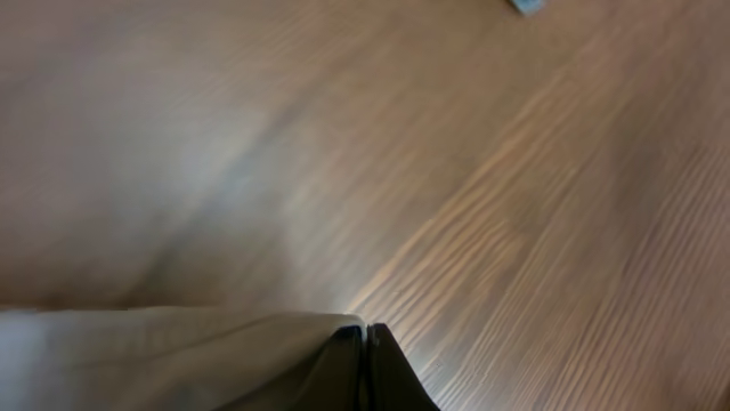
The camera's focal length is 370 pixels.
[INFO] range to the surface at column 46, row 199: 0.183 meters
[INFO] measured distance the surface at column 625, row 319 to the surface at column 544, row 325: 0.090 meters
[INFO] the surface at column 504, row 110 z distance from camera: 0.284 meters
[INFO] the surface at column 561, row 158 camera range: 0.302 meters
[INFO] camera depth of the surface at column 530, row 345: 0.278 meters
